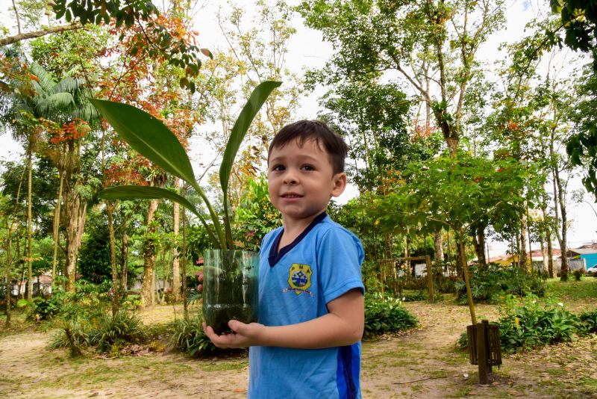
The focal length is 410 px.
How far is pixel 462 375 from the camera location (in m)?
4.30

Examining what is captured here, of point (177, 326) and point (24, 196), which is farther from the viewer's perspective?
point (24, 196)

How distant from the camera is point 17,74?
16.4 ft

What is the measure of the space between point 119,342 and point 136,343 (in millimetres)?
339

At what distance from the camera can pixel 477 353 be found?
396 centimetres

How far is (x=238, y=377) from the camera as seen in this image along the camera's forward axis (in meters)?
4.55

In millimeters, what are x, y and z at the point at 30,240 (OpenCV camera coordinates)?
(-6295, 972, 9719)

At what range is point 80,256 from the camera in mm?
17562

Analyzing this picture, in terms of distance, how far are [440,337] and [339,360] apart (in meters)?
6.14

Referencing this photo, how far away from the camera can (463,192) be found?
408 cm

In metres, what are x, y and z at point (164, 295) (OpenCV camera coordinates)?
(-5.57, 3.99, 17.23)

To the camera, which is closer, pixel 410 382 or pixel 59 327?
pixel 410 382

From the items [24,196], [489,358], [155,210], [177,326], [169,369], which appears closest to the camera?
[489,358]

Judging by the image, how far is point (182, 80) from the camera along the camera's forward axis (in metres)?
3.37

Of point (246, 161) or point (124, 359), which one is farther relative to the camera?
point (246, 161)

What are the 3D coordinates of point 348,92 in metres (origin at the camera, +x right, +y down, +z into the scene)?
(1.34, -2.84, 11.00)

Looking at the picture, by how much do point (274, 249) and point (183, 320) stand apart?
19.0 ft

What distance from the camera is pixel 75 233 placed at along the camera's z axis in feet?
44.9

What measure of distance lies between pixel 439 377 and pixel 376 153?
8260 millimetres

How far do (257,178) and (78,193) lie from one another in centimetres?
893

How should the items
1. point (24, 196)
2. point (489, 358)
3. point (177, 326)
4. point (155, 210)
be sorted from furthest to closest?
point (24, 196), point (155, 210), point (177, 326), point (489, 358)

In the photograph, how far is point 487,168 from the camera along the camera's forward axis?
4.09m

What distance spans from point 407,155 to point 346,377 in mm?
11408
